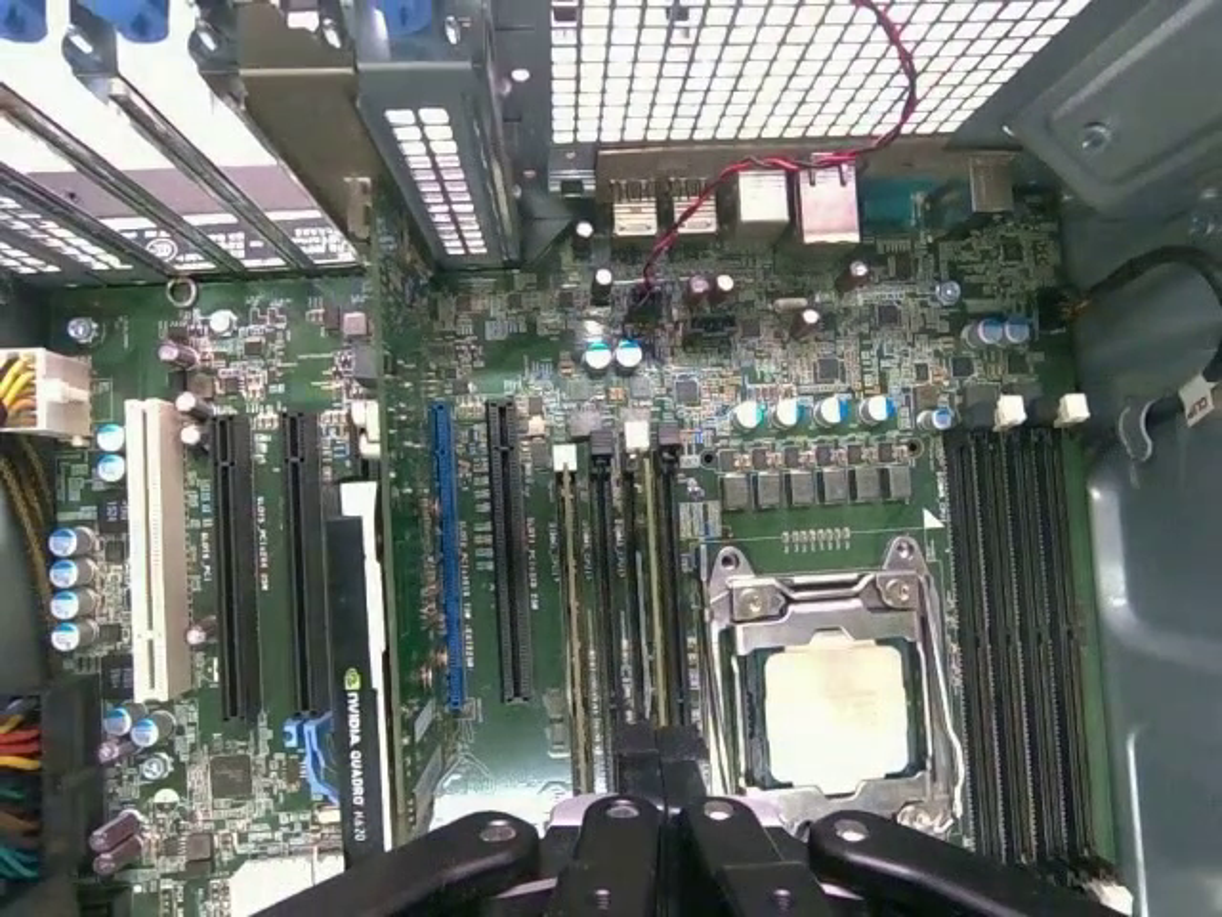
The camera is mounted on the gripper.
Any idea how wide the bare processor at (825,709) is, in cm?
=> The width of the bare processor at (825,709) is 4.4 cm.
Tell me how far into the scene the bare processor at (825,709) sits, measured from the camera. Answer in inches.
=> The distance from the camera to the bare processor at (825,709) is 9.0 in.
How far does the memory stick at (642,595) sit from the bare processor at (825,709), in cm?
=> The vector from the bare processor at (825,709) to the memory stick at (642,595) has a length of 6.5 cm.
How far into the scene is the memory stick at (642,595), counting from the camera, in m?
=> Along the camera's viewing axis, the memory stick at (642,595) is 0.231 m out.
